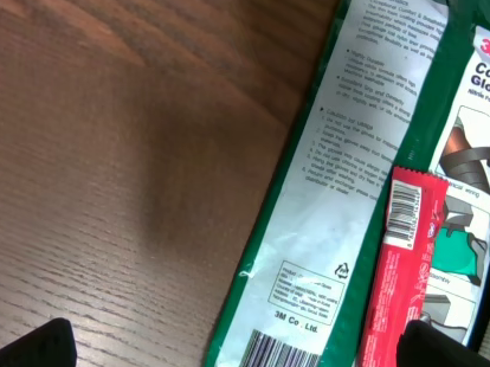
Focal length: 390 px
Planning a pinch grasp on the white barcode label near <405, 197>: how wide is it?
1.5 centimetres
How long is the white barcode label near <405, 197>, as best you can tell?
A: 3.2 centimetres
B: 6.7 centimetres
A: 3.2 centimetres
